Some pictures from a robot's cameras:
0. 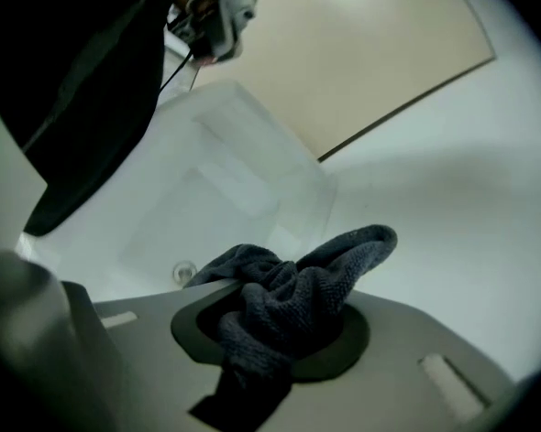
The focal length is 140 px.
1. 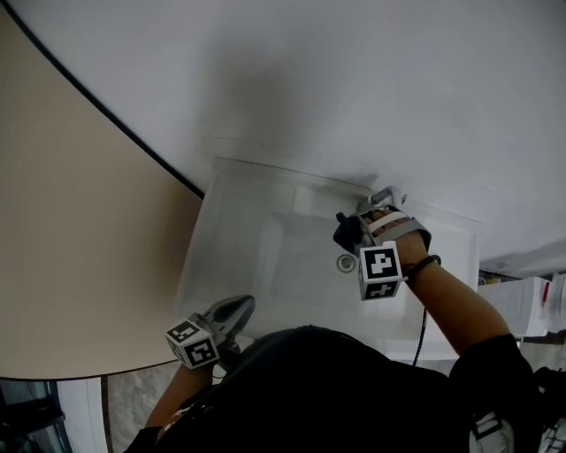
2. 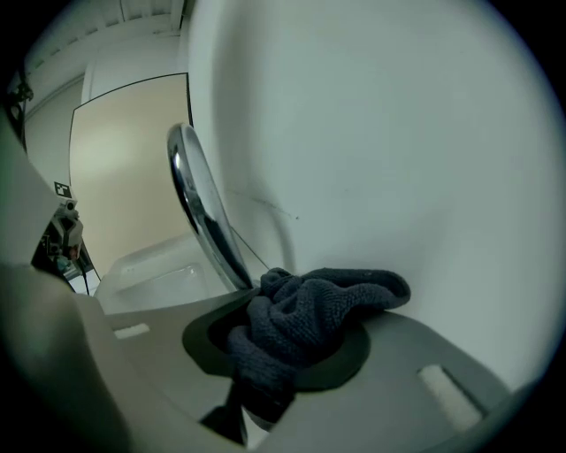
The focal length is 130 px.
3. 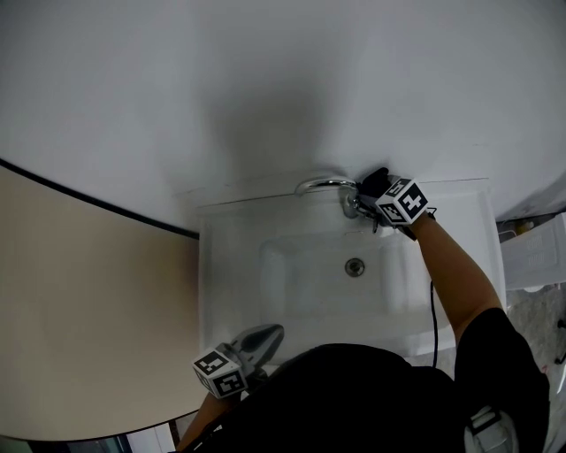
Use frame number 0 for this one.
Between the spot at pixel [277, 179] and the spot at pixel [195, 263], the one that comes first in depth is the spot at pixel [195, 263].
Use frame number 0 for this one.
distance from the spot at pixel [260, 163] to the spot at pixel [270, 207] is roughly 134 mm
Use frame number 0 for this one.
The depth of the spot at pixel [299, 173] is 445 mm.
